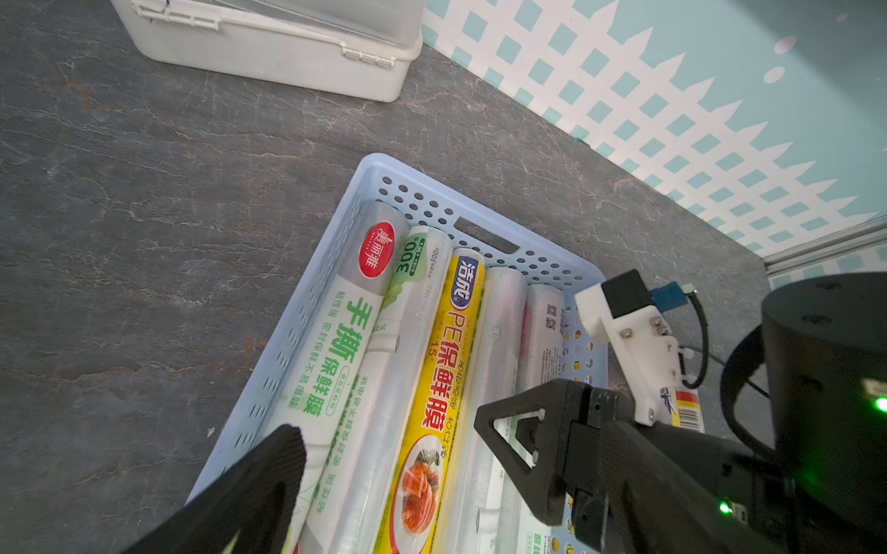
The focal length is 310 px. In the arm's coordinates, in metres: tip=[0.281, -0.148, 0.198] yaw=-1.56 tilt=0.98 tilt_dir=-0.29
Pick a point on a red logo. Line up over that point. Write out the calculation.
Red logo: at (377, 250)
Going straight down, the gripper lands at: (364, 434)
Gap right in the picture ≈ -0.006 m (measured in the arm's xy plane; from this camera angle, the point appears right of the landing spot)
Gap up in the picture ≈ 0.131 m
Picture right, in the arm's axes = (cos(yaw), sin(yaw)) = (cos(-1.56), sin(-1.56)) = (0.011, -1.000)
Picture up, in the arm's axes = (-sin(yaw), cos(yaw)) = (1.000, 0.011)
Move = gap right · picture right + gap up · picture up = -0.006 · (0.011, -1.000) + 0.131 · (1.000, 0.011) = (0.131, 0.007) m
New position = tip + move = (0.281, -0.148) + (0.131, 0.007) = (0.412, -0.141) m
Length of the move = √(0.131² + 0.007²) = 0.131 m
Lined up before the move (within 0.02 m)? 0.131 ≥ 0.02, so no
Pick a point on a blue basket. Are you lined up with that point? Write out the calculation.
Blue basket: at (386, 181)
Going straight down, the gripper lands at: (364, 434)
Gap right in the picture ≈ -0.006 m (measured in the arm's xy plane; from this camera angle, the point appears right of the landing spot)
Gap up in the picture ≈ 0.184 m
Picture right, in the arm's axes = (cos(yaw), sin(yaw)) = (cos(-1.56), sin(-1.56)) = (0.011, -1.000)
Picture up, in the arm's axes = (-sin(yaw), cos(yaw)) = (1.000, 0.011)
Move = gap right · picture right + gap up · picture up = -0.006 · (0.011, -1.000) + 0.184 · (1.000, 0.011) = (0.184, 0.008) m
New position = tip + move = (0.281, -0.148) + (0.184, 0.008) = (0.465, -0.140) m
Length of the move = √(0.184² + 0.008²) = 0.184 m
Lined up (within 0.02 m)? 0.184 ≥ 0.02, so no
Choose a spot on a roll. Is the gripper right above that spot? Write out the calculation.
Roll: at (343, 522)
Going straight down, the gripper lands at: (364, 434)
Gap right in the picture ≈ -0.008 m
Gap up in the picture ≈ -0.046 m
Picture right, in the arm's axes = (cos(yaw), sin(yaw)) = (cos(-1.56), sin(-1.56)) = (0.011, -1.000)
Picture up, in the arm's axes = (-sin(yaw), cos(yaw)) = (1.000, 0.011)
Move = gap right · picture right + gap up · picture up = -0.008 · (0.011, -1.000) + (-0.046) · (1.000, 0.011) = (-0.046, 0.007) m
New position = tip + move = (0.281, -0.148) + (-0.046, 0.007) = (0.235, -0.141) m
Length of the move = √((-0.046)² + 0.007²) = 0.047 m
Lined up (within 0.02 m)? 0.047 ≥ 0.02, so no
